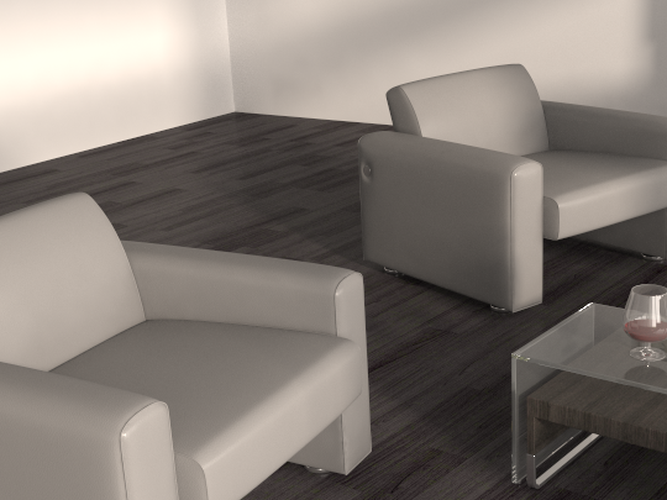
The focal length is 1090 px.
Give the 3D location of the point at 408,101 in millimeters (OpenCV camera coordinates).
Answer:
(278, -556, 4149)

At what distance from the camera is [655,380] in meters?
2.40

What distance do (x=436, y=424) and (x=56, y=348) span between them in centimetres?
107

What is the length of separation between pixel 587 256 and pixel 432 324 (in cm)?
92

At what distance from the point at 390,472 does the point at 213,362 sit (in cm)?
61

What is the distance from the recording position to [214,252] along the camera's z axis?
282cm

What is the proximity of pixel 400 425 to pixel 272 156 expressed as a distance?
3.63 meters

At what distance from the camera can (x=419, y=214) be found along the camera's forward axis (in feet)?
13.1

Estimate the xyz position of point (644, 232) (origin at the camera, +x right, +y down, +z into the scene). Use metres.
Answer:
(1.17, -0.06, 4.21)

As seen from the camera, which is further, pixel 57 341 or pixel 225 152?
pixel 225 152

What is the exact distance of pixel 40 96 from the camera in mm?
6645

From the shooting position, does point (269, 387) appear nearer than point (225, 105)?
Yes

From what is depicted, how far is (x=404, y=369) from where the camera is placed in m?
3.39

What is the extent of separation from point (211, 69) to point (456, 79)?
3.77 m

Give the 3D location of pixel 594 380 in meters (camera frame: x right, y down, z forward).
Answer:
(0.62, 0.31, 2.65)

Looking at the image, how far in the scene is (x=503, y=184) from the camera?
3.60 metres

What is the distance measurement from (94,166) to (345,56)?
6.03 ft

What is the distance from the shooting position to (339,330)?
2.60 meters

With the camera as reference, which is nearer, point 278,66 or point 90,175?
point 90,175

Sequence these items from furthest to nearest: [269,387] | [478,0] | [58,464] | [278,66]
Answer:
[278,66] → [478,0] → [269,387] → [58,464]

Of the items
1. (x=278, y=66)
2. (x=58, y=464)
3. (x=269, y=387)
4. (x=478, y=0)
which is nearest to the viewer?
(x=58, y=464)

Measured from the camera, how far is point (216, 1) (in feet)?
25.3

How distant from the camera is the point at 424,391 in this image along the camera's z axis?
10.6 ft
